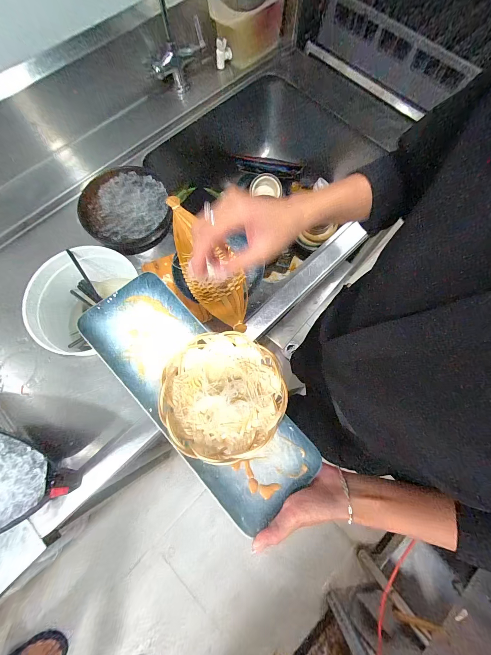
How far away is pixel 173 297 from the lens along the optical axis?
364 millimetres

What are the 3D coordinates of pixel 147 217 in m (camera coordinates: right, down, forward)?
(-0.213, -0.239, 0.568)

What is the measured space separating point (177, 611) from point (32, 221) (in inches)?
57.07

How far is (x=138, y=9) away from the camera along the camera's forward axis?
55.6 centimetres

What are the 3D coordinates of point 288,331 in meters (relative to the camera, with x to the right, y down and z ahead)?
(0.173, 0.018, 1.050)

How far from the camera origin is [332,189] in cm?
32.0

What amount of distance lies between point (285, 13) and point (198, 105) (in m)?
0.40

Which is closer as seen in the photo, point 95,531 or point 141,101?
point 141,101

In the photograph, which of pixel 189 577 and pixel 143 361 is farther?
pixel 189 577

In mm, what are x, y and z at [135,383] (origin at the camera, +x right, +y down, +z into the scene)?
(-138, 70, 329)

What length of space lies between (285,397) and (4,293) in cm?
62.1

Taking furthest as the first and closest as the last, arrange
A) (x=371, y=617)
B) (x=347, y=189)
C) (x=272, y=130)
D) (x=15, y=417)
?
1. (x=371, y=617)
2. (x=272, y=130)
3. (x=15, y=417)
4. (x=347, y=189)

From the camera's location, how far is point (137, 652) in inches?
39.72

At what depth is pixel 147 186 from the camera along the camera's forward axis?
0.58 m

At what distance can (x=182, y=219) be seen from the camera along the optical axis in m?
0.51

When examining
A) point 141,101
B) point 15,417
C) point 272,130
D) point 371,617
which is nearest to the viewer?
point 15,417

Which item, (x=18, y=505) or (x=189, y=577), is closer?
(x=18, y=505)

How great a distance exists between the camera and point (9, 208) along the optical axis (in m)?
0.61

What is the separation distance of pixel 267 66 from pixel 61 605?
2.08 m

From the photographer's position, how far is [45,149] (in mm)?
616

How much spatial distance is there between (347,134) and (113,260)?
732 mm

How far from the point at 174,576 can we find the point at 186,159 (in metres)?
1.55

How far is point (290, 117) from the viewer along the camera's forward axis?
872mm
